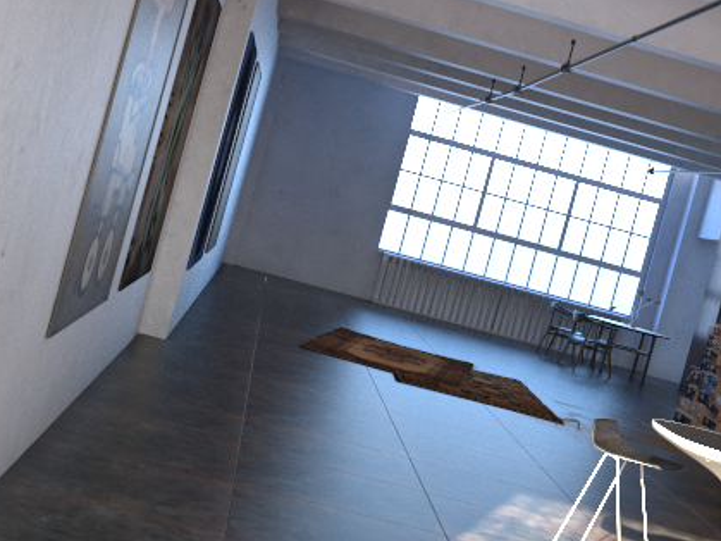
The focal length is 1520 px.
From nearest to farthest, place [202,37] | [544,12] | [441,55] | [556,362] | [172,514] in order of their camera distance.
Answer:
[172,514] → [202,37] → [544,12] → [441,55] → [556,362]

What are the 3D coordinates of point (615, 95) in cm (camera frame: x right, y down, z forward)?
(313, -215, 1857)

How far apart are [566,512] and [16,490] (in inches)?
162

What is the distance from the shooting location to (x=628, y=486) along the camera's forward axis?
1133 centimetres

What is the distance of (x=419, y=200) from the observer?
85.4 ft

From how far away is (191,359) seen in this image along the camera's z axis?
1201 cm

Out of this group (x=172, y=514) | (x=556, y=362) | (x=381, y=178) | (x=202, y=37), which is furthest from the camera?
(x=381, y=178)

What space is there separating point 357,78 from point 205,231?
37.5 ft

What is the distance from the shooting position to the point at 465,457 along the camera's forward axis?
1062 cm

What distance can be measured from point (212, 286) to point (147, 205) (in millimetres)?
9672

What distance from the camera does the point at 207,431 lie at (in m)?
8.95

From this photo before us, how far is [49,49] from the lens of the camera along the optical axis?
16.0 feet

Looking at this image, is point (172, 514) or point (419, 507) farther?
point (419, 507)

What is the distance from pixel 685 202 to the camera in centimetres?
2614

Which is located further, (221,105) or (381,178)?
(381,178)

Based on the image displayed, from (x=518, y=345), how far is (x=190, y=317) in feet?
34.1

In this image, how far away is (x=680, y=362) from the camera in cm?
2591

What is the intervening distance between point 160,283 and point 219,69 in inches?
72.4

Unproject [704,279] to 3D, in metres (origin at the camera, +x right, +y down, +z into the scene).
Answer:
(5.91, 0.16, 25.85)

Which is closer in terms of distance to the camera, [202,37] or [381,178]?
[202,37]

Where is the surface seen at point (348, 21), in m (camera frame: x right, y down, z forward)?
(-0.14, -3.00, 18.35)

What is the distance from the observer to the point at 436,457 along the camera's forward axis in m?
10.3

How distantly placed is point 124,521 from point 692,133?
13.8 meters
